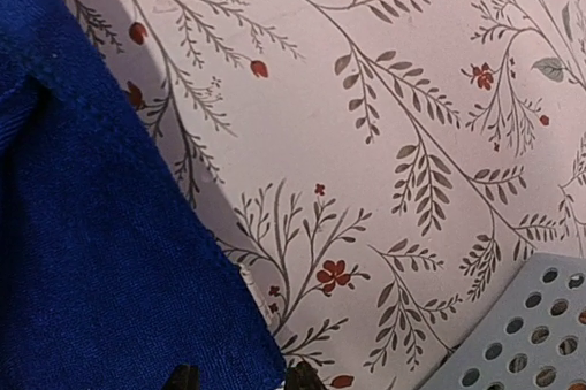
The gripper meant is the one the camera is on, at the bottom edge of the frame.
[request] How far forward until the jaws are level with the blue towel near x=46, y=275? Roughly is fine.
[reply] It's 3 cm.
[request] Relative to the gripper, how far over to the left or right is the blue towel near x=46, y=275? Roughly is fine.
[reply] For the blue towel near x=46, y=275: 7 cm to the left.
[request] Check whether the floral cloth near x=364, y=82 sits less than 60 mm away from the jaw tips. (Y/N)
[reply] N
